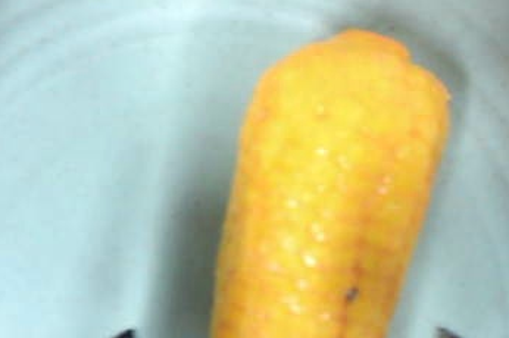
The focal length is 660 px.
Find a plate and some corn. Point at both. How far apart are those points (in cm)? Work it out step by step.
Plate: pixel (36, 66), depth ≈ 14.9 cm
Corn: pixel (343, 135), depth ≈ 11.6 cm
Offset in the image plane ≈ 6.9 cm
Depth offset = 14.9 - 11.6 = 3.3 cm
Distance = √(offset in the image plane² + depth offset²) = √(6.9² + 3.3²) = 7.6 cm
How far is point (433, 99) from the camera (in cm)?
12.0
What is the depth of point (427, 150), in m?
0.12
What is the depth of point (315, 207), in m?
0.12
